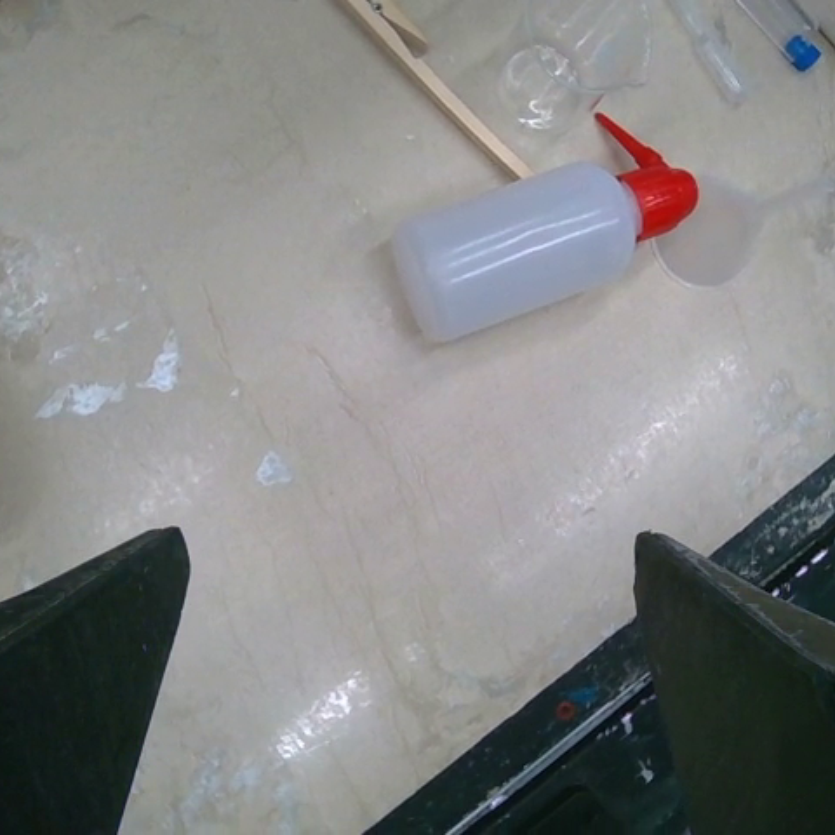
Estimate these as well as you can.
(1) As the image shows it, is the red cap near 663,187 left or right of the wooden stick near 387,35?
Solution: right
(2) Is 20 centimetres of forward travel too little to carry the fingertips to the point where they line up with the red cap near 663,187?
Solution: yes
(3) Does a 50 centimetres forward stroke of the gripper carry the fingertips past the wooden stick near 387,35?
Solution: yes
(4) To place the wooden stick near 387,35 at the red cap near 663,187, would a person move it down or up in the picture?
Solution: down
